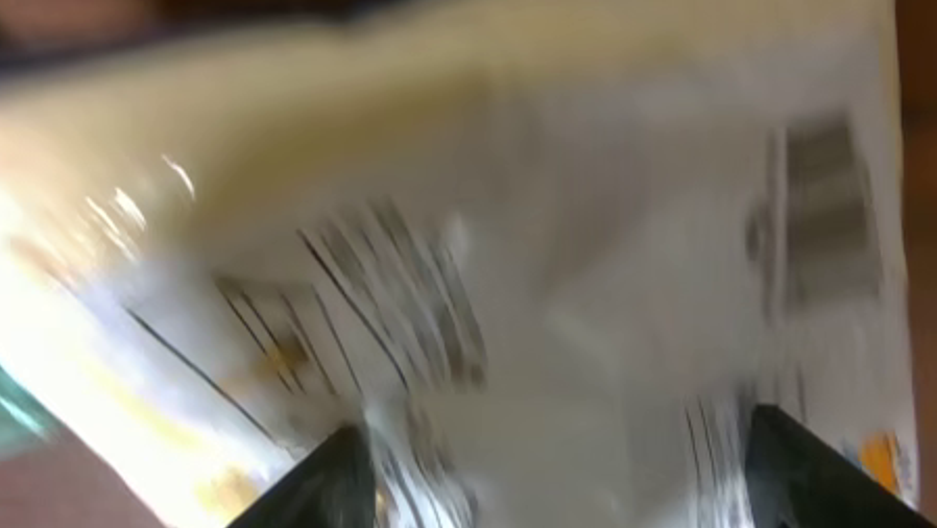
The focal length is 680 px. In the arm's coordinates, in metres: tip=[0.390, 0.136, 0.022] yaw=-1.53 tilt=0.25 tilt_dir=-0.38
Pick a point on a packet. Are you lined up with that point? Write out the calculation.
Packet: pixel (566, 193)
Spot straight below the gripper: (533, 463)
Error right in the image ~ 0.005 m
Error up in the image ~ 0.040 m
Image right, in the arm's axes = (cos(yaw), sin(yaw)) = (cos(-1.53), sin(-1.53)) = (0.041, -0.999)
Image up, in the arm's axes = (-sin(yaw), cos(yaw)) = (0.999, 0.041)
Move = error right * image right + error up * image up = 0.005 * (0.041, -0.999) + 0.040 * (0.999, 0.041) = (0.040, -0.003) m
New position = tip + move = (0.390, 0.136) + (0.040, -0.003) = (0.430, 0.133) m
Length of the move = sqrt(0.040**2 + (-0.003)**2) = 0.040 m
Lined up (within 0.02 m)? 0.040 >= 0.02, so no
